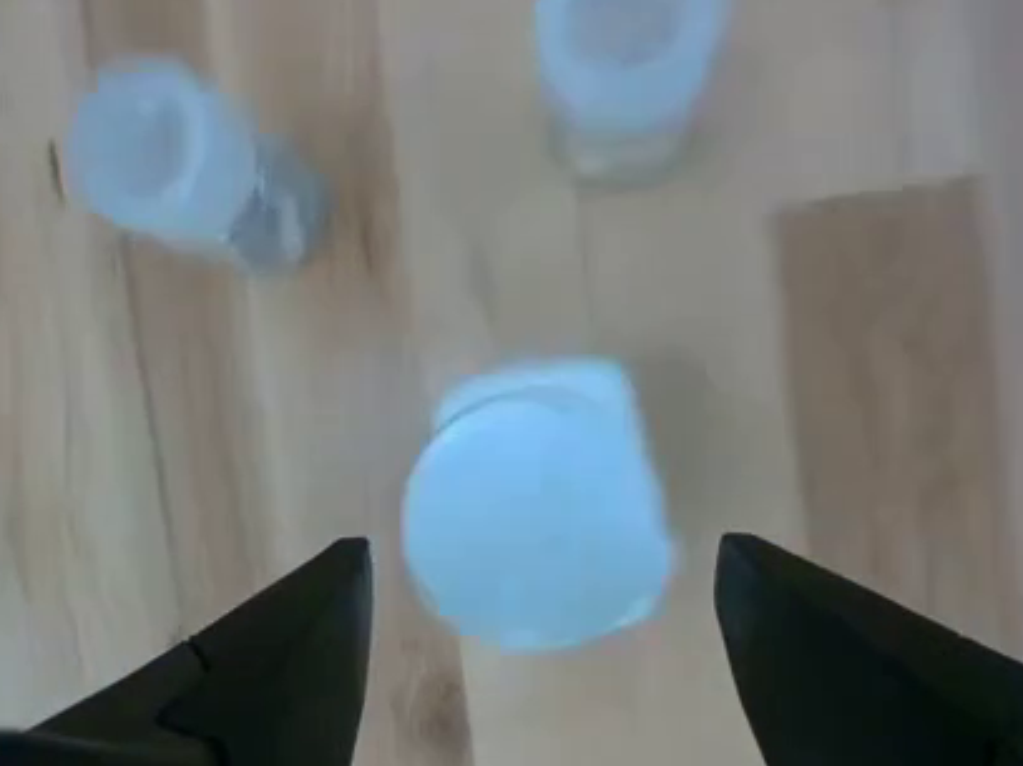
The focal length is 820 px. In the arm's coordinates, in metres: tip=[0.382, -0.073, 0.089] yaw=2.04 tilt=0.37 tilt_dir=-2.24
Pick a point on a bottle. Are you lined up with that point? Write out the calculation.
Bottle: at (199, 184)
Spot straight below the gripper: (548, 561)
Offset right in the image ~ -0.067 m
Offset up in the image ~ 0.065 m
Image right, in the arm's axes = (cos(yaw), sin(yaw)) = (cos(2.04), sin(2.04)) = (-0.452, 0.892)
Image up, in the arm's axes = (-sin(yaw), cos(yaw)) = (-0.892, -0.452)
Move = offset right * image right + offset up * image up = -0.067 * (-0.452, 0.892) + 0.065 * (-0.892, -0.452) = (-0.028, -0.089) m
New position = tip + move = (0.382, -0.073) + (-0.028, -0.089) = (0.354, -0.162) m
Distance to move = sqrt((-0.028)**2 + (-0.089)**2) = 0.093 m
Lined up (within 0.02 m)? 0.093 >= 0.02, so no
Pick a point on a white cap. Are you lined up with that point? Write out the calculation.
White cap: at (536, 511)
Spot straight below the gripper: (548, 561)
Offset right in the image ~ -0.002 m
Offset up in the image ~ 0.008 m
Image right, in the arm's axes = (cos(yaw), sin(yaw)) = (cos(2.04), sin(2.04)) = (-0.452, 0.892)
Image up, in the arm's axes = (-sin(yaw), cos(yaw)) = (-0.892, -0.452)
Move = offset right * image right + offset up * image up = -0.002 * (-0.452, 0.892) + 0.008 * (-0.892, -0.452) = (-0.006, -0.005) m
New position = tip + move = (0.382, -0.073) + (-0.006, -0.005) = (0.376, -0.078) m
Distance to move = sqrt((-0.006)**2 + (-0.005)**2) = 0.008 m
Lined up (within 0.02 m)? 0.008 < 0.02, so yes
